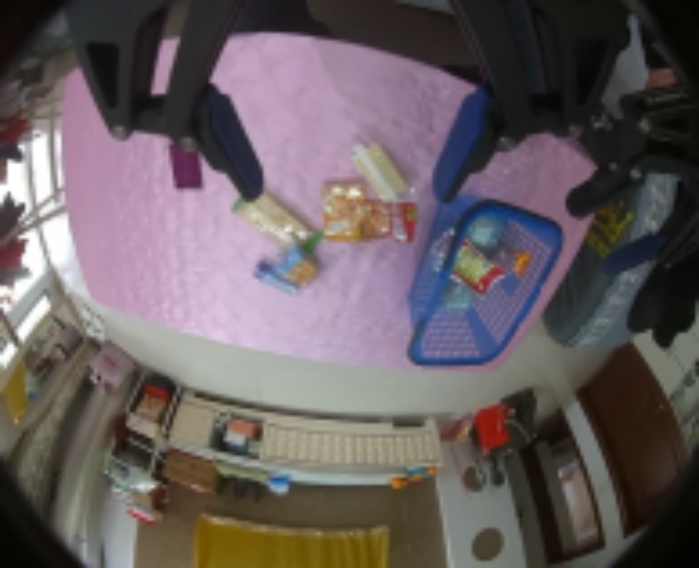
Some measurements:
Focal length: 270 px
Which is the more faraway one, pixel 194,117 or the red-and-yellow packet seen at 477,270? The red-and-yellow packet seen at 477,270
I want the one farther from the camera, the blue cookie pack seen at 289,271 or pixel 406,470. Pixel 406,470
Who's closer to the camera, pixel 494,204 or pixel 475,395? Pixel 494,204
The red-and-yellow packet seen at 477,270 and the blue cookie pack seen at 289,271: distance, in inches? Roughly 11.8 inches
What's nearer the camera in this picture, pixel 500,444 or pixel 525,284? Pixel 525,284
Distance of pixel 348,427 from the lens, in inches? Roughly 56.6 inches
